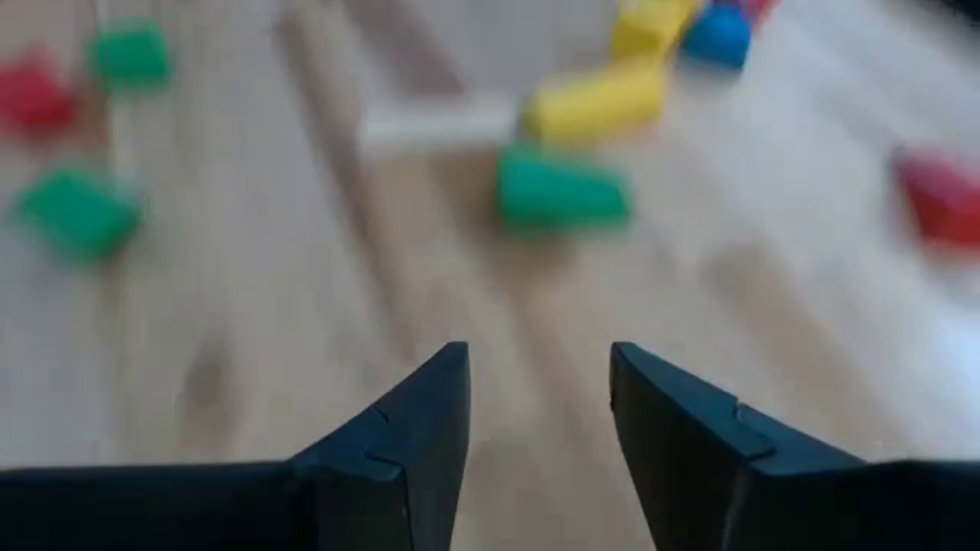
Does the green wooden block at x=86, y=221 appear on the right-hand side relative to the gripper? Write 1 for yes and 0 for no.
0
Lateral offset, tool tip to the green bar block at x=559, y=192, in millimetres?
Around 15 mm to the right.
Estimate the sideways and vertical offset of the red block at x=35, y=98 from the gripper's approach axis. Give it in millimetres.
The alignment correction needed for the red block at x=35, y=98 in the gripper's frame is 221 mm to the left and 52 mm up.
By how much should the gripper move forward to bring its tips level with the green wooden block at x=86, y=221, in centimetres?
Roughly 9.2 cm.
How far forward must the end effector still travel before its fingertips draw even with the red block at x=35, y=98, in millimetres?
Approximately 143 mm.
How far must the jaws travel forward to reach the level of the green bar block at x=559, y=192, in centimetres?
Roughly 11.6 cm ahead of the tips.
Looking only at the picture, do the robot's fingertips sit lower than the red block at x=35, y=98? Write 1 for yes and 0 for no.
1.
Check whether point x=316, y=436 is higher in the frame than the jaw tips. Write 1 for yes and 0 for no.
0.
